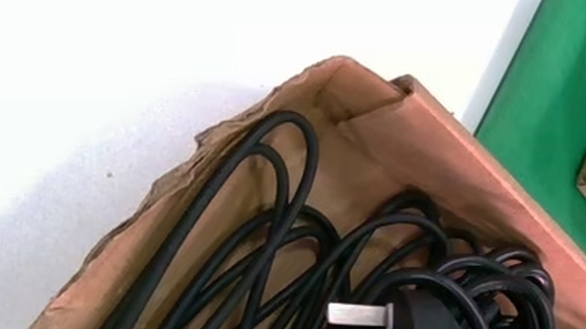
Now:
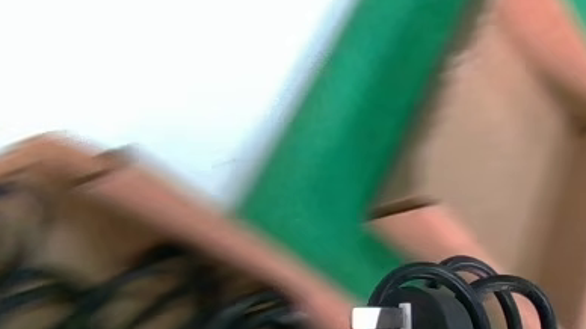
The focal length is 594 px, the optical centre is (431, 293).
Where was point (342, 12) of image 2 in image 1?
out of view
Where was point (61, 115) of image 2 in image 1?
[314, 49]
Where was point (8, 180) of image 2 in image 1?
[289, 107]
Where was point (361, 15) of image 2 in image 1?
out of view
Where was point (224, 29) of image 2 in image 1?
out of view
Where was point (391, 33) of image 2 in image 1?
out of view
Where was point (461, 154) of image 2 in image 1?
out of view
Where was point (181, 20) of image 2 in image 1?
out of view
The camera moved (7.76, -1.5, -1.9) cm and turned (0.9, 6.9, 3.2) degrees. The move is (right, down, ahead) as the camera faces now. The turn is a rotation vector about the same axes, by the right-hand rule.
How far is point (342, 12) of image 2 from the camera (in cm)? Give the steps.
In image 1: out of view, so can't triangulate
Depth by eye ≈ 37.5 cm
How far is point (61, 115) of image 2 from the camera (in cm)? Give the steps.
In image 1: (314, 49)
Lens distortion: too large to triangulate
Depth by eye ≈ 25.2 cm
